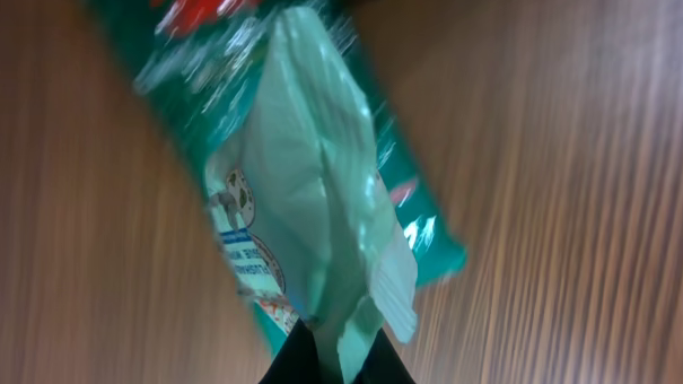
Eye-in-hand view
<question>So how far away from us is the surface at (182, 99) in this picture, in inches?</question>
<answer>9.1</answer>
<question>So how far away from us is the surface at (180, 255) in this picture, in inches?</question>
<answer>11.5</answer>
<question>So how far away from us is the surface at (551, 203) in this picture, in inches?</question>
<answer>9.2</answer>
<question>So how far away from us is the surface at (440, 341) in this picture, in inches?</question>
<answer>10.0</answer>
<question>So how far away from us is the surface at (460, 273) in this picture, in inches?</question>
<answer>9.8</answer>
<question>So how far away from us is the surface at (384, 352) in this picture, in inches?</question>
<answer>2.7</answer>
